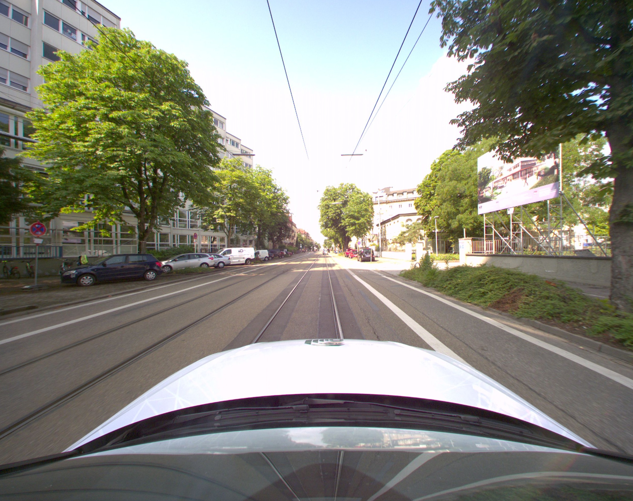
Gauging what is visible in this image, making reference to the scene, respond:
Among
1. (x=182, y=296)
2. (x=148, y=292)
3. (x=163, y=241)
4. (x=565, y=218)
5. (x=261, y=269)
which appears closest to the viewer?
(x=182, y=296)

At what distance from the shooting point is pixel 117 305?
7007 mm

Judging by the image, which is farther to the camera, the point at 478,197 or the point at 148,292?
the point at 478,197

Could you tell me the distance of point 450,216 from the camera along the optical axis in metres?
30.1

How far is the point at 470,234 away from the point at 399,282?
25.0 meters

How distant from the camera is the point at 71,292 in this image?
9.50 metres

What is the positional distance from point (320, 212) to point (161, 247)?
36.4 meters

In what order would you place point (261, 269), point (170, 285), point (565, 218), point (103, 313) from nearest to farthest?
point (103, 313) → point (170, 285) → point (261, 269) → point (565, 218)

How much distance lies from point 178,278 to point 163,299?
7.08 metres

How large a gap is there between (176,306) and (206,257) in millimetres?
14760

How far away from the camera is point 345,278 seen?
12.2m

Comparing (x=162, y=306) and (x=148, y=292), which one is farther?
(x=148, y=292)

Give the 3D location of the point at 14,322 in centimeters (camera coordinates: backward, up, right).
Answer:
(-568, -172, -734)

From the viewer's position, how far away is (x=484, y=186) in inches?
562

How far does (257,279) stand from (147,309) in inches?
246

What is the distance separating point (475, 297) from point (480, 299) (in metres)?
0.16

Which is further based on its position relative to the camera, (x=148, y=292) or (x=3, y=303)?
(x=148, y=292)

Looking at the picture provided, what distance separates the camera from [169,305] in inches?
270

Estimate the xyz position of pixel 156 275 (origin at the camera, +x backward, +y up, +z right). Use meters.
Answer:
(-13.61, -1.50, -9.46)

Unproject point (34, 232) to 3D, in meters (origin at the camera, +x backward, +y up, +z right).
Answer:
(-17.35, 1.23, -21.01)

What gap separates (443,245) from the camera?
41.7 metres

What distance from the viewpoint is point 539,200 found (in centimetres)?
1066

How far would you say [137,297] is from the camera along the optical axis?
8327 millimetres
